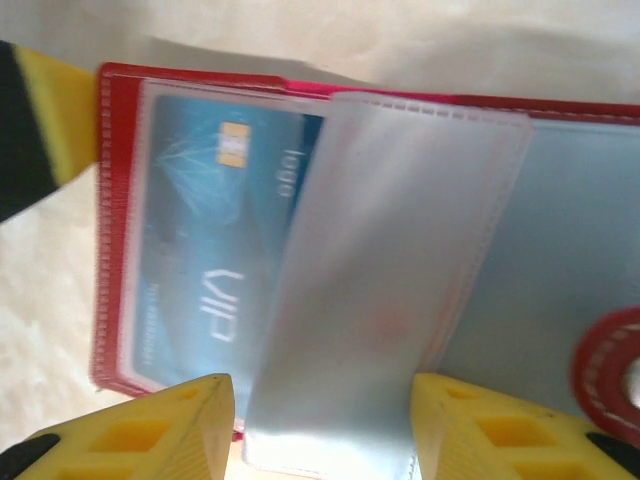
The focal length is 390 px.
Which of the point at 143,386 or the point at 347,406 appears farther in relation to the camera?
the point at 143,386

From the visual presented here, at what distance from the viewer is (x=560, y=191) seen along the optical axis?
8.4cm

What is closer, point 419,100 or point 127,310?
point 419,100

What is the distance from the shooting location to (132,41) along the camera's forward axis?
0.131 meters

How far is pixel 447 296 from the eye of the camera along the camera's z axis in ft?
0.295

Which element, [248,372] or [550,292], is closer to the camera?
[550,292]

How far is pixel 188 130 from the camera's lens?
107 millimetres

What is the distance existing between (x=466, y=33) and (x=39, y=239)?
0.573ft

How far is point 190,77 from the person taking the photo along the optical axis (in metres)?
0.106

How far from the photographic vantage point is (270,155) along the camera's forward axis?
0.099m

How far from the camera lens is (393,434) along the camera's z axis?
9.7 centimetres

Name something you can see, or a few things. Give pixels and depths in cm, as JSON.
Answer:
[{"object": "blue card", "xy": [204, 250], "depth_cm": 11.0}]

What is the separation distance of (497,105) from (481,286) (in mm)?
41

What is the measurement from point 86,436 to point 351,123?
3.08 inches

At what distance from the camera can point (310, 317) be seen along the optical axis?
0.098 meters

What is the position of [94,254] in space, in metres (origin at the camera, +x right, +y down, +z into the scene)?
(-0.086, 0.004, 0.150)

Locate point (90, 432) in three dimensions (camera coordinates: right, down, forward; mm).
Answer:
(-38, 31, 65)

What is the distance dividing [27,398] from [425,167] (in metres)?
0.203
